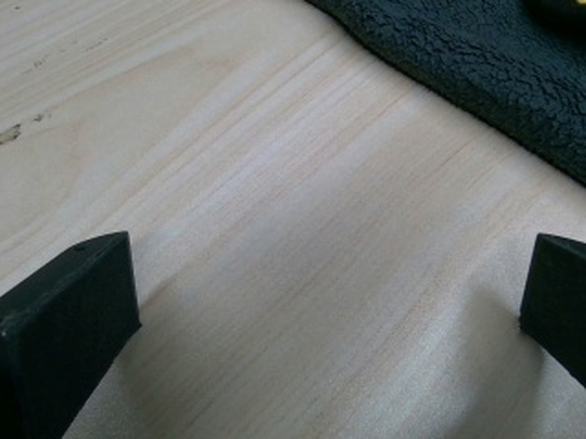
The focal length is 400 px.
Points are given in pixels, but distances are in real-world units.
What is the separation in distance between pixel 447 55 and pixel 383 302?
8.2cm

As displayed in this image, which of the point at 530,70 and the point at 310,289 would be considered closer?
the point at 310,289

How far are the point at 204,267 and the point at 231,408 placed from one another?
3.4cm

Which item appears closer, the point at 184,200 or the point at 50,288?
the point at 50,288

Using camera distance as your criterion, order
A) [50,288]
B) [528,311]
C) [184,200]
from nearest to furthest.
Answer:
1. [50,288]
2. [528,311]
3. [184,200]

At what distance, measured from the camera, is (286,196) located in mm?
112

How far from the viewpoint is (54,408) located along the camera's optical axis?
6.1 centimetres

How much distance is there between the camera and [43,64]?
0.446ft

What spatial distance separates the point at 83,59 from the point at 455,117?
0.416ft

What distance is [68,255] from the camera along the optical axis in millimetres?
73

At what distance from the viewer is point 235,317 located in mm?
97

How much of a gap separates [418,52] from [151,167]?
0.301 ft

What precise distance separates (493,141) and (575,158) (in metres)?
0.022

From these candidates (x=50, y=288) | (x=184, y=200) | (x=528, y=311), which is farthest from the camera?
(x=184, y=200)

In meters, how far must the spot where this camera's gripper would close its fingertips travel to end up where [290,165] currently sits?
0.026

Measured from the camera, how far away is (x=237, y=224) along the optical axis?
108 mm

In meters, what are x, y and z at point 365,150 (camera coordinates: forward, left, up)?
(0.120, -0.022, 0.021)

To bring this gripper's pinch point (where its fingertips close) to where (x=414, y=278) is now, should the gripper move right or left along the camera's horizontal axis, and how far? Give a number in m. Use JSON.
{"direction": "right", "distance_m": 0.022}

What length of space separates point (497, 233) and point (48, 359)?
10.5 centimetres

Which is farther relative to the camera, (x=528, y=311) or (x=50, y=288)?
(x=528, y=311)

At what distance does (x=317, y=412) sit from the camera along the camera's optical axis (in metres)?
0.088

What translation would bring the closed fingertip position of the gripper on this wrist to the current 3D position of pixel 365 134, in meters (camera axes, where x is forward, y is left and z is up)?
(0.009, -0.013, 0.034)

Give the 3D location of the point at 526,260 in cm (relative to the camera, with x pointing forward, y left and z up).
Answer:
(10.4, -6.1, -1.1)

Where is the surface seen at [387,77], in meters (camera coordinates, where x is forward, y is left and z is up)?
(0.133, -0.032, 0.048)

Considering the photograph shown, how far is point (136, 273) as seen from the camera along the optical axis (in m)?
0.101

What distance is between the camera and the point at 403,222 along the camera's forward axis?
10.9 centimetres

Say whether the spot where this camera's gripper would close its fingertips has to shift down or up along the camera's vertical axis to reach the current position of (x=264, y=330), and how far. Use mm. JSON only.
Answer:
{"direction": "down", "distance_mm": 19}
